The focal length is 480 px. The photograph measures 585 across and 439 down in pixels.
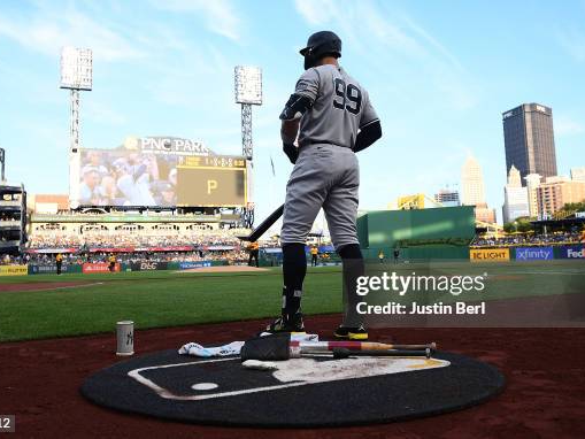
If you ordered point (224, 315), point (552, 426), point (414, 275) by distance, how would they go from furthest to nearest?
point (224, 315) → point (414, 275) → point (552, 426)

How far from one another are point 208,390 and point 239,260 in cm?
4348

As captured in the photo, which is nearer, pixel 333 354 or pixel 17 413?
pixel 17 413

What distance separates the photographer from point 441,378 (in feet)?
8.40

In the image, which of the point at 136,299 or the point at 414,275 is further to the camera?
the point at 136,299

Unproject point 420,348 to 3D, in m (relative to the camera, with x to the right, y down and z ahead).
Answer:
(0.82, 0.83, 3.08)

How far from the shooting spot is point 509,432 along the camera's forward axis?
183cm

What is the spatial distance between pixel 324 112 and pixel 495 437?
264 cm

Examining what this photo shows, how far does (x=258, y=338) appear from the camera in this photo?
3095mm

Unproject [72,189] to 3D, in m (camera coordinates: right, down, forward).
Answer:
(-26.77, -3.72, 57.53)

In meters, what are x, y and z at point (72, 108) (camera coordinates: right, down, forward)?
(-27.30, -13.80, 58.67)

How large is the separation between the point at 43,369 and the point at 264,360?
1.51 m

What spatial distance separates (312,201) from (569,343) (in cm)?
231

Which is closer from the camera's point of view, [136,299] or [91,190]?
[136,299]

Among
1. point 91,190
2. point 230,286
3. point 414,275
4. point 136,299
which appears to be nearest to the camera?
point 414,275

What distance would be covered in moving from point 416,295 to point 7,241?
66.5 meters

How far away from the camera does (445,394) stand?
7.38 feet

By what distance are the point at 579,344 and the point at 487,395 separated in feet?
6.62

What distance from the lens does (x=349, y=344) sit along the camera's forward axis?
3.09 meters

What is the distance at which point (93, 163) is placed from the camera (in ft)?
189

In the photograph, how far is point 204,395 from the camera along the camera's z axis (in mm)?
2267

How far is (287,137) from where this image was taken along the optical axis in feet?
12.4

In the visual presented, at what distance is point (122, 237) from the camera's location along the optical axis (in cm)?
6002
